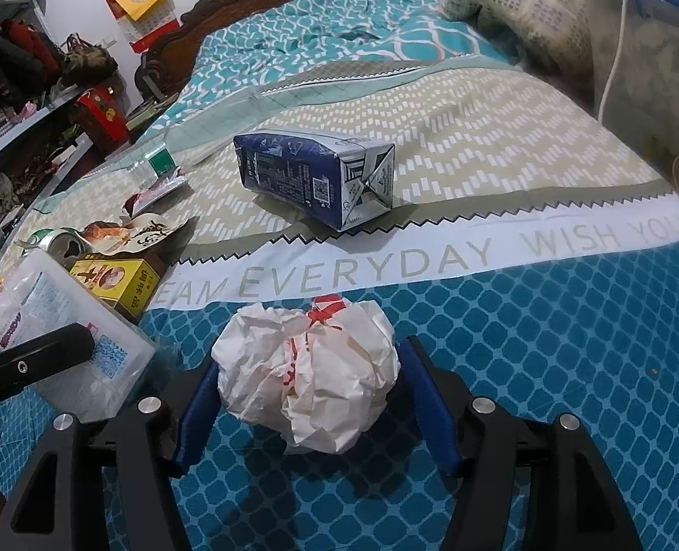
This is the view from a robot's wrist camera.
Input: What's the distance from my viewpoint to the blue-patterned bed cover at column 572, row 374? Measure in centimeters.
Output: The blue-patterned bed cover at column 572, row 374 sits about 10.1 cm away.
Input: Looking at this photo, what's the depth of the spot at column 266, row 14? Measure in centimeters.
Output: It's 145.9 cm away.
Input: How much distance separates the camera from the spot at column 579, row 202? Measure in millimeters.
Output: 156 mm.
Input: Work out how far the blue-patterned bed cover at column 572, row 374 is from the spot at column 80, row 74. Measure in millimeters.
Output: Just about 2337 mm.
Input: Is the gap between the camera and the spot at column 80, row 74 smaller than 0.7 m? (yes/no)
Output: No.
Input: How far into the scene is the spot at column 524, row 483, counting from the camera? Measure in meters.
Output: Estimated at 0.081 m.
